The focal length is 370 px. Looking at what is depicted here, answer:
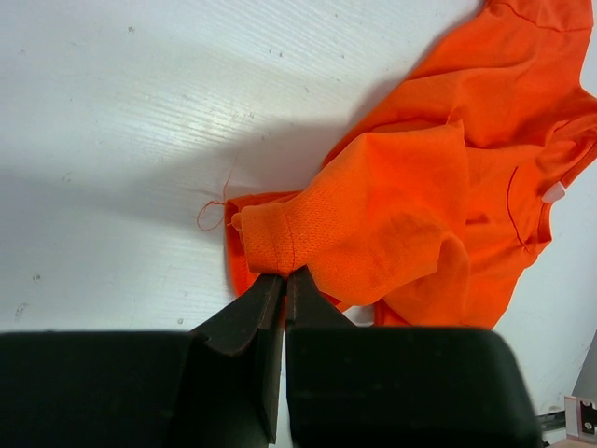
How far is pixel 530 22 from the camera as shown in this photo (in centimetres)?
35.3

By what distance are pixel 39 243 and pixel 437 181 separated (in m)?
0.278

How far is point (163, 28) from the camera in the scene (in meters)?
0.212

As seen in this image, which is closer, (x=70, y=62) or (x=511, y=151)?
(x=70, y=62)

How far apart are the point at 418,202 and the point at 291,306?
0.727ft

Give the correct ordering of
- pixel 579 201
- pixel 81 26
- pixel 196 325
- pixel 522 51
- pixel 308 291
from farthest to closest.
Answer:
pixel 579 201 > pixel 522 51 > pixel 196 325 > pixel 81 26 > pixel 308 291

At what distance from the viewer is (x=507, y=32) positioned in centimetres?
34.2

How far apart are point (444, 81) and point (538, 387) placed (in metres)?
0.528

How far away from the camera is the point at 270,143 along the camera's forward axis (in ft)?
0.854

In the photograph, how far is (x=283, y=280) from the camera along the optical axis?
121mm

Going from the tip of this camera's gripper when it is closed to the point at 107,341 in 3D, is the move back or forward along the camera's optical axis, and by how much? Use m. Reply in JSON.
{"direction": "back", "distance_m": 0.115}

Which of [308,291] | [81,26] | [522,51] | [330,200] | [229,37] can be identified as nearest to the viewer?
[308,291]

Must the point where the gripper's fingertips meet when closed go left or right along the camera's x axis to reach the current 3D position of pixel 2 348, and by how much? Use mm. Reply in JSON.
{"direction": "left", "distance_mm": 22}

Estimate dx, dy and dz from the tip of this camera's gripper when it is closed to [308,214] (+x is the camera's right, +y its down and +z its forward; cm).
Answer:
(0.9, -2.2, 0.0)

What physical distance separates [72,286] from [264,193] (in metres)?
0.136

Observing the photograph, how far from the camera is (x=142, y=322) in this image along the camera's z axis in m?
0.245

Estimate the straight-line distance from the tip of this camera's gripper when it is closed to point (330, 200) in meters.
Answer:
0.036

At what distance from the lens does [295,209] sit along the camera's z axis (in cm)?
14.8

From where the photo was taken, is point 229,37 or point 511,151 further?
point 511,151

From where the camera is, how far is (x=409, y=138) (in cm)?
26.7

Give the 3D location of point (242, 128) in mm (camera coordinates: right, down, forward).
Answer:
(-40, -69, 248)

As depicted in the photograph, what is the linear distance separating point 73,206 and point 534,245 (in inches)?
18.16

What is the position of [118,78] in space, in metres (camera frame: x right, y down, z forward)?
(-0.105, -0.086, 0.207)

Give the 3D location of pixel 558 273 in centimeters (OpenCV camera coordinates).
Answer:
(36.7, 6.4, 51.4)

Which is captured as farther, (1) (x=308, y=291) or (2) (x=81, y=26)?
(2) (x=81, y=26)

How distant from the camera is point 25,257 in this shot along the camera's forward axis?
20.5 centimetres

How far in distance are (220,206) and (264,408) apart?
0.196 meters
